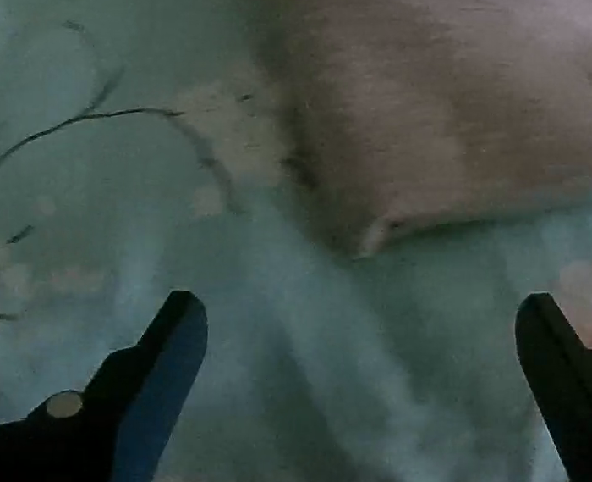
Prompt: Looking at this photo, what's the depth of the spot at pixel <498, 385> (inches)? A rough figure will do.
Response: Around 6 inches.

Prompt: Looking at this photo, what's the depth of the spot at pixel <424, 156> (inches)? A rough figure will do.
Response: Around 6 inches.

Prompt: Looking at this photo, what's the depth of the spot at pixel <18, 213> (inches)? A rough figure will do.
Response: Around 6 inches.

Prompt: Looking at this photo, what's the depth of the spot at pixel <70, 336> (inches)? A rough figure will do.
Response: Around 5 inches.

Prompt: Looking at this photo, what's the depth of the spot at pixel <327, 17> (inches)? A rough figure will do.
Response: Around 6 inches.

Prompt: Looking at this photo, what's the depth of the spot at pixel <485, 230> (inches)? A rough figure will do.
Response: Around 6 inches.

